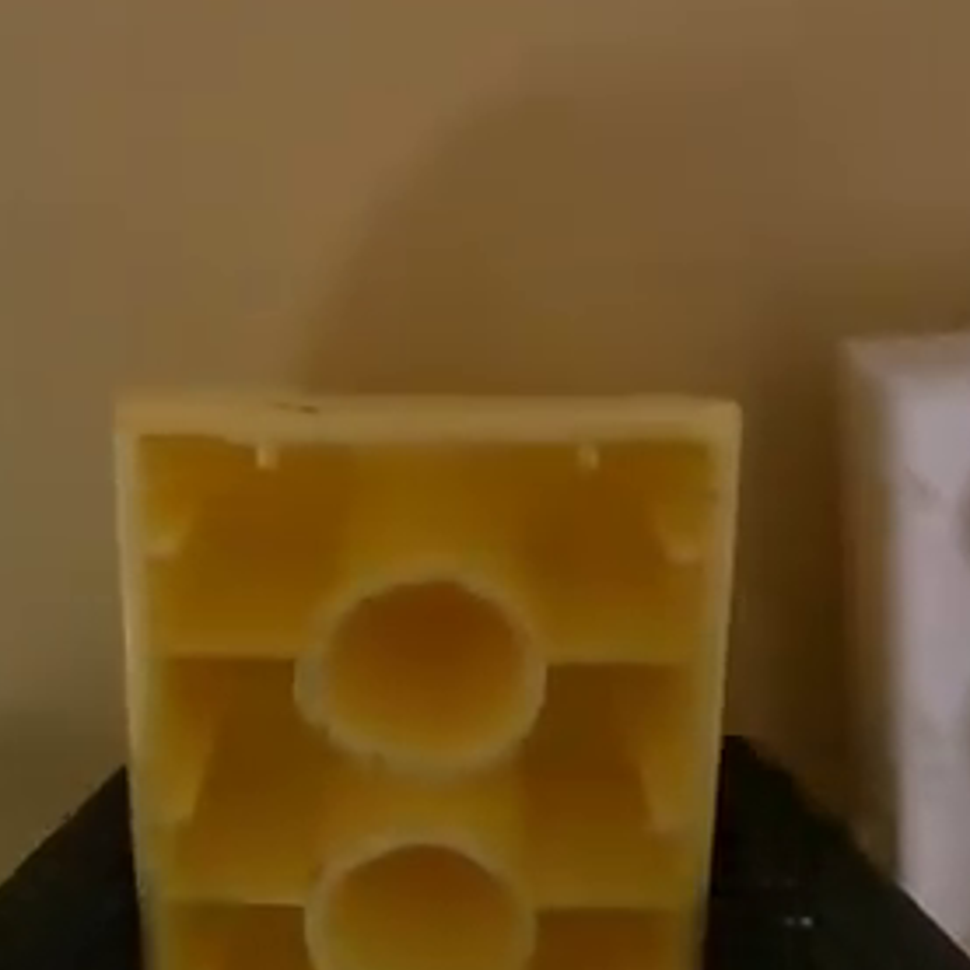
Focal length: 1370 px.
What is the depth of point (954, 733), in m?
0.09
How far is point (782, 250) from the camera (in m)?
0.09
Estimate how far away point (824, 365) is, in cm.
9.3
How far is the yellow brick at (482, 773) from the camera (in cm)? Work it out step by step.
True size ≈ 3.3 cm
Endpoints: (127, 773), (712, 773)
Size in the image = 712 − 127 = 585 px
Distance = focal length × true size / size in the image = 1370 × 3.3 / 585 = 7.7 cm
